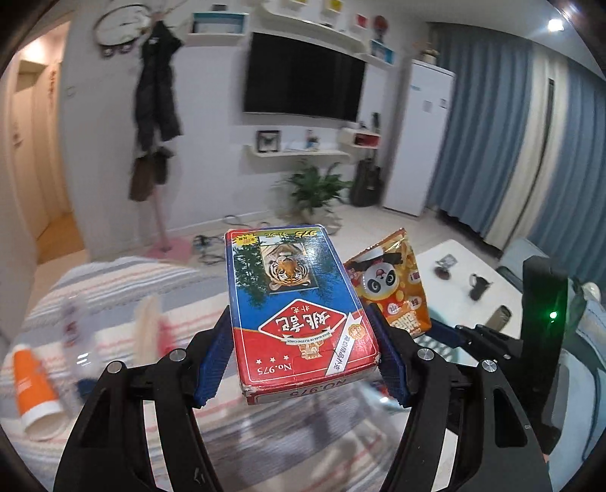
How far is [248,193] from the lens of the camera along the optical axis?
1.841 meters

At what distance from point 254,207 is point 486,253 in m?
2.508

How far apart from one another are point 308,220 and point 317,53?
1.440 meters

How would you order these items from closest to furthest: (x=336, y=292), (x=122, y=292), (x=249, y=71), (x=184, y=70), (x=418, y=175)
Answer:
(x=336, y=292) → (x=122, y=292) → (x=184, y=70) → (x=249, y=71) → (x=418, y=175)

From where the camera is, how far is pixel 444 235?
222.0 centimetres

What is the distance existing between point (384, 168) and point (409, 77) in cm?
114.6

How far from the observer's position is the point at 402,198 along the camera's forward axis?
2.365 meters

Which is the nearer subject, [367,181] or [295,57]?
[295,57]

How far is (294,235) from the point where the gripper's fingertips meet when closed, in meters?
0.045

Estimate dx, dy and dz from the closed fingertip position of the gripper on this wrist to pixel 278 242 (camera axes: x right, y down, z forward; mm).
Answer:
(-14, -40, 3)

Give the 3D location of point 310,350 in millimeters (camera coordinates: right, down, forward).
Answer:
(3, 42, 92)

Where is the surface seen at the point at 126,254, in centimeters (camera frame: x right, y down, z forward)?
(-133.1, 2.3, 139.6)

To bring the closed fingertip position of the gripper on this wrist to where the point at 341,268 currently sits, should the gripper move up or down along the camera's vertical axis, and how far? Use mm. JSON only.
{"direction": "up", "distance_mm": 25}

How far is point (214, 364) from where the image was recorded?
8.0cm

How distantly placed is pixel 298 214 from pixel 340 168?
651 mm

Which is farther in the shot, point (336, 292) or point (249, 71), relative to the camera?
point (249, 71)

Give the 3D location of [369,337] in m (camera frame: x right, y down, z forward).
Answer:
(0.030, 0.039, 0.098)

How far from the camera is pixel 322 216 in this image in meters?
2.037

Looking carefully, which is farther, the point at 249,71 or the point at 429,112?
the point at 429,112

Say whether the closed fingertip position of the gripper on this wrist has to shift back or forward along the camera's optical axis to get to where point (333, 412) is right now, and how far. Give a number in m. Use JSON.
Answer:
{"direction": "forward", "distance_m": 0.075}

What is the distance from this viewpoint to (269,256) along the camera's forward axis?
125mm

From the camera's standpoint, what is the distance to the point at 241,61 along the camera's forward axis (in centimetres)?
118.4

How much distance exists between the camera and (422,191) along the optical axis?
2.240 metres

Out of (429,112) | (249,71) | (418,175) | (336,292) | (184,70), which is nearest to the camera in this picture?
(336,292)

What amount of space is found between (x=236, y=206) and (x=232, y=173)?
28.9 centimetres

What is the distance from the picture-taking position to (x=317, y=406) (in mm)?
211

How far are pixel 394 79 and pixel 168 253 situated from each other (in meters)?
2.732
